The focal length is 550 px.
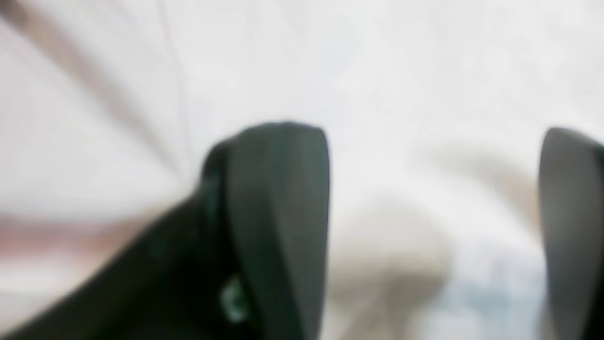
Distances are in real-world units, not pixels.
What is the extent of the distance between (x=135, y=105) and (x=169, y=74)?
0.046ft

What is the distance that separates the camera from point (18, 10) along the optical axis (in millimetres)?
205

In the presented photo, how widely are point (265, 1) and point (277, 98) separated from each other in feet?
0.111

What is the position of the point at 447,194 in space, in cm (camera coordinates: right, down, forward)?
(4.4, 0.7, 16.1)

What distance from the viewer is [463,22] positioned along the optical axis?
17.4cm

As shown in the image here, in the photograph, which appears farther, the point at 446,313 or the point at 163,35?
the point at 163,35

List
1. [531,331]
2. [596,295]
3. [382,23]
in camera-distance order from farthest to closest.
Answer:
[382,23]
[531,331]
[596,295]

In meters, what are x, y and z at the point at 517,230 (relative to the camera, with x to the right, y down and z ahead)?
(0.064, 0.018, 0.154)

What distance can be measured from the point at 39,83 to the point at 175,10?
4.7 cm

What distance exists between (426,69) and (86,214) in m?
0.112

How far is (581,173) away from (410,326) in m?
0.085

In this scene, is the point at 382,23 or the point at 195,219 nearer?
the point at 195,219

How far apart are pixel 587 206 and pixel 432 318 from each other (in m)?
0.082

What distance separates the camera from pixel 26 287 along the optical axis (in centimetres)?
18.4

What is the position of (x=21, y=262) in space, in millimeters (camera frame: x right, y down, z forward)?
(-81, 28, 186)

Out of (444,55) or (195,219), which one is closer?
(195,219)

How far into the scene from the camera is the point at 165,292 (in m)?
0.080

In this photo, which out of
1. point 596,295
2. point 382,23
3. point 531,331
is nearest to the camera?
point 596,295

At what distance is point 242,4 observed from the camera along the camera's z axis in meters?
0.191

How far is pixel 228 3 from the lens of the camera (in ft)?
0.631

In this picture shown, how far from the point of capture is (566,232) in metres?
0.090

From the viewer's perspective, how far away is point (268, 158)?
0.090 m

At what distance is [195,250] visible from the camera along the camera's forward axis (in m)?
0.087
